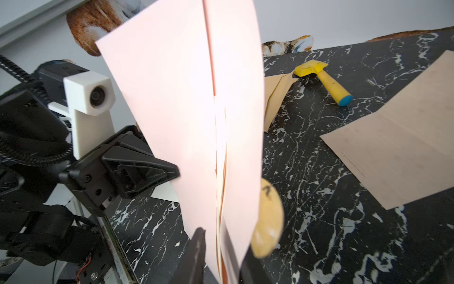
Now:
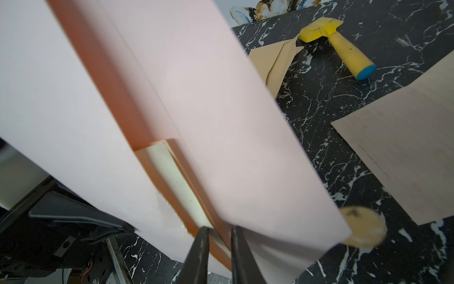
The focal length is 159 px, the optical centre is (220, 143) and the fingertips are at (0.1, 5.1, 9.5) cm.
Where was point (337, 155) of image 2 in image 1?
[325, 160]
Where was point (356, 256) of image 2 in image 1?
[342, 235]
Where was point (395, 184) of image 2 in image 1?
[369, 181]
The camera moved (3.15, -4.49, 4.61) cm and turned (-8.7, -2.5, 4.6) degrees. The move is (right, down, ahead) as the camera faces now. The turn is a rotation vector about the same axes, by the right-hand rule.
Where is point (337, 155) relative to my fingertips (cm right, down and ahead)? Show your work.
Same point in image 1: (325, 160)
Lens distortion: small
Without the rotation = (325, 160) rotated by (8.7, 2.5, -4.6) degrees = (335, 127)
Parallax in y = 127 - 155 = -28 px
Pixels from centre = 127 - 143 = -16 px
Depth = (focal length × move down - pixels from centre × move ahead) / parallax = (159 × (-4.49) - (-16) × 4.61) / (-28) = (-713.91 - (-73.76)) / (-28) = -640.15 / (-28) = 22.9 cm
Right of the camera ≈ 17.0 cm
Down from the camera ≈ 1.5 cm
From the fingertips = (right, down, depth) - fingertips = (17.0, 1.5, 22.9) - (0.1, 5.1, 9.5) = (16.9, -3.6, 13.4) cm
Between the fingers? no
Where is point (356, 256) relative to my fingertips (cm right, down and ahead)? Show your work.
Same point in image 1: (342, 235)
Lens distortion: small
Without the rotation = (342, 235) rotated by (8.7, 2.5, -4.6) degrees = (350, 198)
Parallax in y = 198 - 256 = -58 px
Pixels from centre = 198 - 143 = 55 px
Depth = (focal length × move down - pixels from centre × move ahead) / parallax = (159 × (-4.49) - 55 × 4.61) / (-58) = (-713.91 - 253.55) / (-58) = -967.46 / (-58) = 16.7 cm
Right of the camera ≈ 14.4 cm
Down from the camera ≈ 11.0 cm
From the fingertips = (right, down, depth) - fingertips = (14.4, 11.0, 16.7) - (0.1, 5.1, 9.5) = (14.3, 5.9, 7.2) cm
Between the fingers? no
